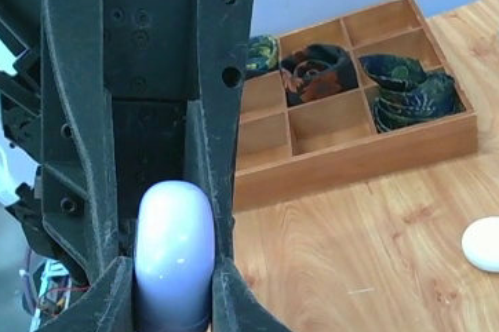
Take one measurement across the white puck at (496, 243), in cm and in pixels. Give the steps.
Actual size ≈ 4.6 cm
Edges: (496, 216), (496, 272)
Apparent size = 272 - 216 = 56 px
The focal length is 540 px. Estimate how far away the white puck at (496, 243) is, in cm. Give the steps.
Depth = focal length * actual size / apparent size = 540 * 4.6 / 56 = 44.4 cm
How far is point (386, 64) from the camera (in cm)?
52.8
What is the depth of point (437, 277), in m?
0.441
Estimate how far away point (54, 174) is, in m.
0.205
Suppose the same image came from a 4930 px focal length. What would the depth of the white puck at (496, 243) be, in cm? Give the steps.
Depth = focal length * actual size / apparent size = 4930 * 4.6 / 56 = 405.0 cm
